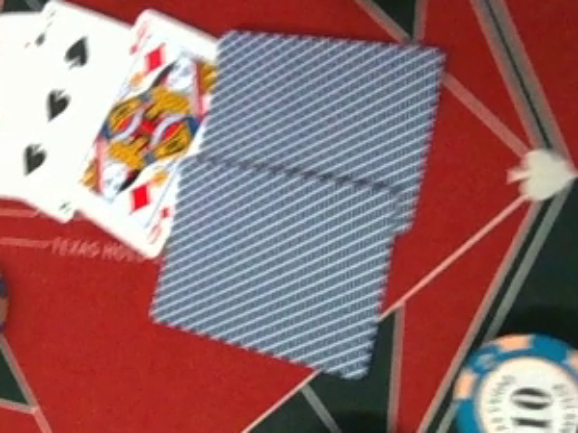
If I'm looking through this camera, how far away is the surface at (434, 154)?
24.9 centimetres.
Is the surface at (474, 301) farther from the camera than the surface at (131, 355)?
Nope.
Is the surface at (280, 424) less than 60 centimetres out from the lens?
Yep.
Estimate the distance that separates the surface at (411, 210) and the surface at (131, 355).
11.9 centimetres.
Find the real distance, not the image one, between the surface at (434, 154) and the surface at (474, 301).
4.8 centimetres.
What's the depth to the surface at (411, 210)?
25.0 centimetres.
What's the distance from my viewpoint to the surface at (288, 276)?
26.4 centimetres.
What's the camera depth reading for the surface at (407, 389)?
24.3 centimetres.
